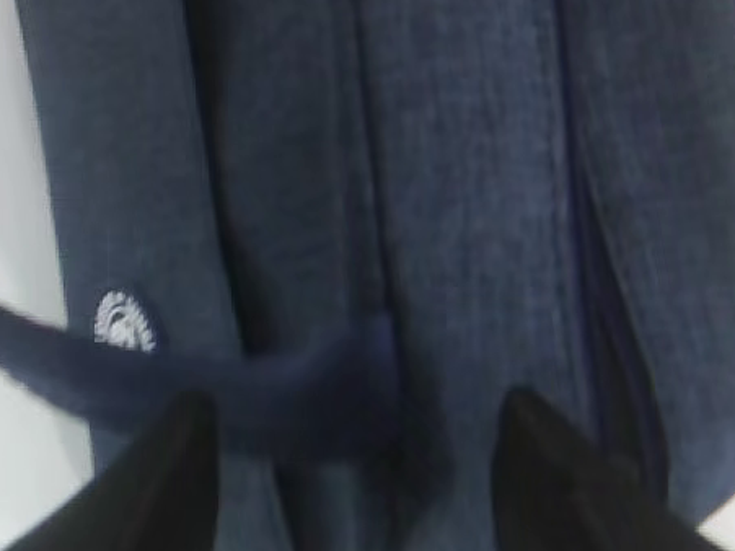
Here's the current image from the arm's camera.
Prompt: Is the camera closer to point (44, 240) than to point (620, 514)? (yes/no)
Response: no

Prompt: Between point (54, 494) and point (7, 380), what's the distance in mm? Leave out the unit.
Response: 40

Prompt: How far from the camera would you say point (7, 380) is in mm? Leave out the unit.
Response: 261

